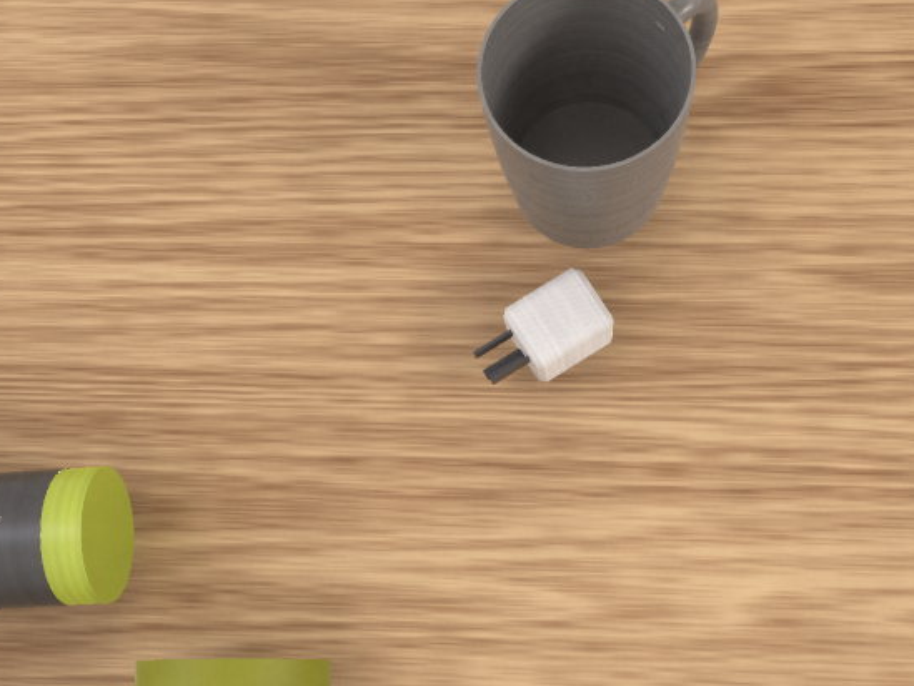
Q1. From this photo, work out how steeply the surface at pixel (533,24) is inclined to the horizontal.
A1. About 88 deg.

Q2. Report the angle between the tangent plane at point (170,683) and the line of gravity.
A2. About 69 deg.

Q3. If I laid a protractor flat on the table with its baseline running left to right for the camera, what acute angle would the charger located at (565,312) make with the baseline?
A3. About 31 deg.

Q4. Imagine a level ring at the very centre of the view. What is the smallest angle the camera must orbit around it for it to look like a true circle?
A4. About 17 deg.

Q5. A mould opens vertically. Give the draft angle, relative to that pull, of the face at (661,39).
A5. About 2 deg.

